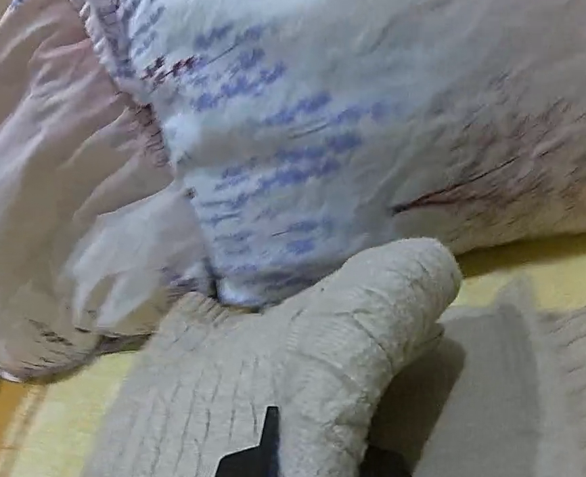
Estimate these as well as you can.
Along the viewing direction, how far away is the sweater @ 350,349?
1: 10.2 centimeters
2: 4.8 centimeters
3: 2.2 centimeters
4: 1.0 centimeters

1

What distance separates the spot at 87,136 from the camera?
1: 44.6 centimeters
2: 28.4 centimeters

2

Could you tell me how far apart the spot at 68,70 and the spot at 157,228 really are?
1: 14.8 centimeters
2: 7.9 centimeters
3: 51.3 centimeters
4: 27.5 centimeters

1

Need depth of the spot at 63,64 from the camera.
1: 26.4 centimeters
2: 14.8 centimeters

1

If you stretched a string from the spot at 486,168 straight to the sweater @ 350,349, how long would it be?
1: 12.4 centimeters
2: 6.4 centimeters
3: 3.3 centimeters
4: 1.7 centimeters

1

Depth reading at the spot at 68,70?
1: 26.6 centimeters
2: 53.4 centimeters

1

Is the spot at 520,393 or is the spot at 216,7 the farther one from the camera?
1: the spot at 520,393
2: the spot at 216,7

2

